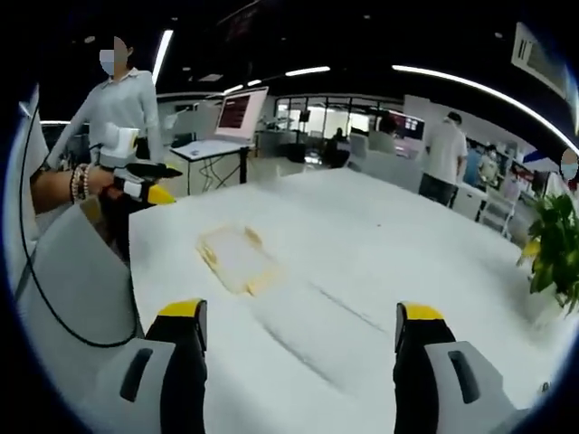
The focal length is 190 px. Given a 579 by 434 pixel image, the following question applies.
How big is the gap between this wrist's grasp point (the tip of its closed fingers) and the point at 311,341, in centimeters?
13.4

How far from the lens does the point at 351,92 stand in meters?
4.08

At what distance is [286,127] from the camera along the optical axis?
5044 millimetres

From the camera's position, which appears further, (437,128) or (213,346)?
(437,128)

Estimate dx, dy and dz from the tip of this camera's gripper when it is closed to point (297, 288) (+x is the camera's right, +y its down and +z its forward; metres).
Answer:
(-0.011, 0.057, 0.167)

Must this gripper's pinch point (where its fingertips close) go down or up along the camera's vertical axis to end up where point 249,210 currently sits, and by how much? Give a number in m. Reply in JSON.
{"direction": "up", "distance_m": 0.081}

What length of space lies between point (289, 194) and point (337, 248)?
12.72 inches

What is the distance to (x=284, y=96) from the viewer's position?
4.89m

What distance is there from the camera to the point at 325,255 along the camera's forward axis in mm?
380

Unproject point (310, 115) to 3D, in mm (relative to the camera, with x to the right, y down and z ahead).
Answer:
(387, -2889, 4743)

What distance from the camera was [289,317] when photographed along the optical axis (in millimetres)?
244

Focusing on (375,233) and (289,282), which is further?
(375,233)

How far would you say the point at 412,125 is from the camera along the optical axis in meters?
2.56

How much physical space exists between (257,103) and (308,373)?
2.656ft

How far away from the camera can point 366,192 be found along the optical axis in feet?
2.65

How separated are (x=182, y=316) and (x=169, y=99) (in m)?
5.95

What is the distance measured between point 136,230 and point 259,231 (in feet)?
1.11

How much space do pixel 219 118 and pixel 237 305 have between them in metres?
0.90

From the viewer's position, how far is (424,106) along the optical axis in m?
3.26

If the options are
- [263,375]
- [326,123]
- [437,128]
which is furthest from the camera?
[326,123]

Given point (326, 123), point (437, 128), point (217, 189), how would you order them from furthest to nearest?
point (326, 123)
point (437, 128)
point (217, 189)

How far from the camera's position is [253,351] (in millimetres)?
190

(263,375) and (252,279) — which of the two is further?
(252,279)

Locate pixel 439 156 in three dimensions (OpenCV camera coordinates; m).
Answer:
(1.785, -0.785, 1.818)

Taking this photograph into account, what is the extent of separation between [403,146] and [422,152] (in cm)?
36.7

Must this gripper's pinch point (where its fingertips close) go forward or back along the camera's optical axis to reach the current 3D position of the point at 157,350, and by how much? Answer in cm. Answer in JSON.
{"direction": "back", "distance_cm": 7.8}

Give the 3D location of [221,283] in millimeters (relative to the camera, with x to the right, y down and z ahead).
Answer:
(-124, 105, 284)
